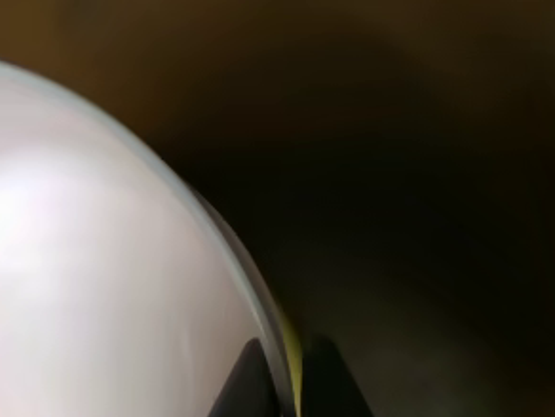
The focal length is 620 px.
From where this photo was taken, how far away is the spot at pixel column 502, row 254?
Approximately 25.2 centimetres.
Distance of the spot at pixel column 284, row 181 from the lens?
Approximately 27.0 centimetres.
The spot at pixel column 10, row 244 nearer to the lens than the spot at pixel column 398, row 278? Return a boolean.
True
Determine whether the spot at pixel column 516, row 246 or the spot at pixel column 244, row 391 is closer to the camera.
The spot at pixel column 244, row 391.
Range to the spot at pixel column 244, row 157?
Approximately 27.6 centimetres.
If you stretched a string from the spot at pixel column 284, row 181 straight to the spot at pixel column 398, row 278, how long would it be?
Approximately 6.3 centimetres.
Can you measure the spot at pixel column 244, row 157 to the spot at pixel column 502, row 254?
Approximately 11.7 centimetres.
